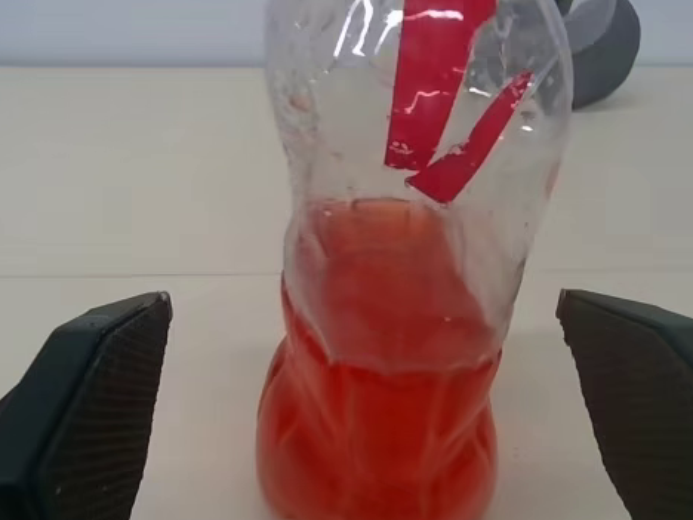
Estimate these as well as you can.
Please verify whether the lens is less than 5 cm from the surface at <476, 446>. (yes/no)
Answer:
No
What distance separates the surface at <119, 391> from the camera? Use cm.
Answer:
Around 7.5 cm
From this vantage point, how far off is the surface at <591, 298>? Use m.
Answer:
Around 0.095 m
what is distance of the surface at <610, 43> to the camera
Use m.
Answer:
Around 0.413 m
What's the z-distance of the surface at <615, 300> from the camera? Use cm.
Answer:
Around 9.3 cm
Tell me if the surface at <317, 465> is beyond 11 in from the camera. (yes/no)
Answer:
No
